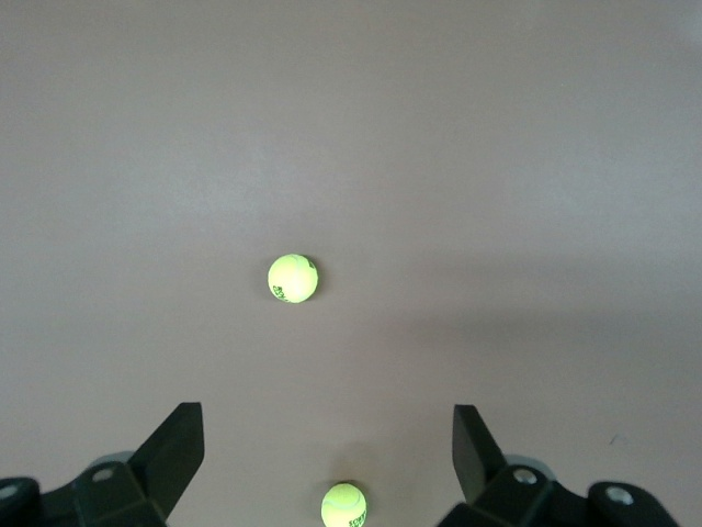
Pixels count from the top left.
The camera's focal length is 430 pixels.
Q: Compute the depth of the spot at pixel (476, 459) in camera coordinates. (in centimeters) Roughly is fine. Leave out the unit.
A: 12
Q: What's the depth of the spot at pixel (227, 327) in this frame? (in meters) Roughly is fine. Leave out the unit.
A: 0.64
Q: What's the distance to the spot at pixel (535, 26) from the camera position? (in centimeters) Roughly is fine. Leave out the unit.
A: 59
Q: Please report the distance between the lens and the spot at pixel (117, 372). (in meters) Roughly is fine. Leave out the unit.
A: 0.65
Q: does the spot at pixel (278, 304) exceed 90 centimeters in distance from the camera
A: nope
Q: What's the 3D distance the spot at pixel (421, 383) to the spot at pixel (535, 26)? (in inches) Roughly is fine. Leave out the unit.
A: 21
